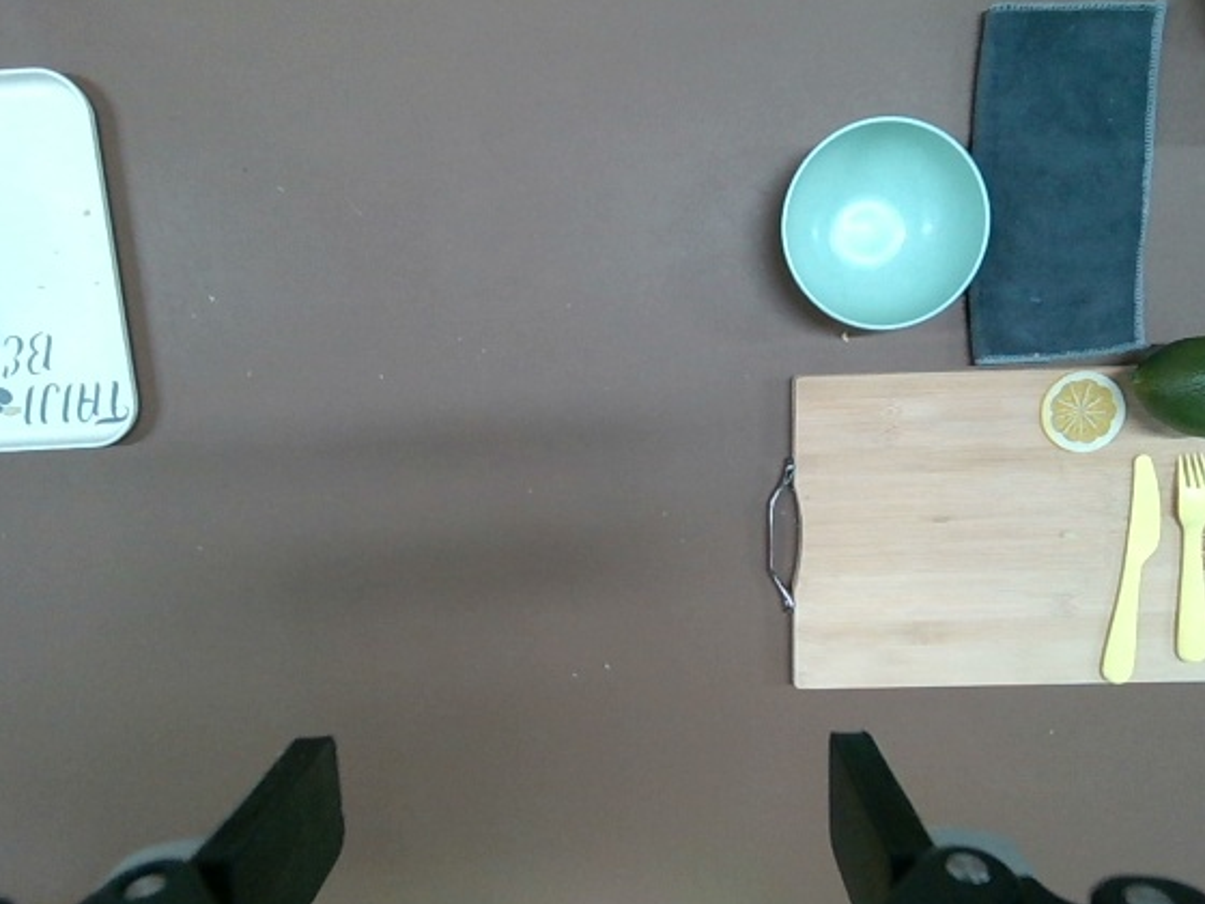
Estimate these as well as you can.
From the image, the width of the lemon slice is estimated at 57 millimeters.
